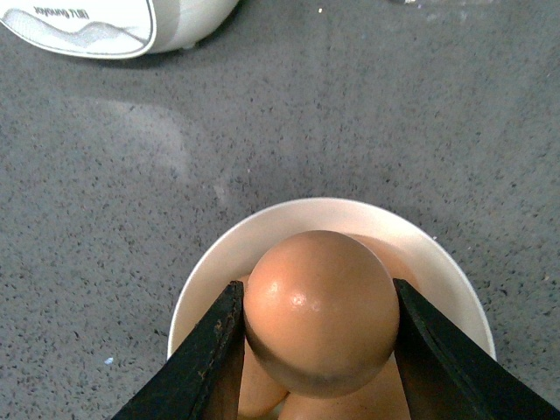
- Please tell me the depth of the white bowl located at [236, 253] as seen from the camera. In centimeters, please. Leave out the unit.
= 15.0
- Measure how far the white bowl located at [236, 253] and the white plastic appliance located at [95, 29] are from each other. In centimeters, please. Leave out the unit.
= 21.1
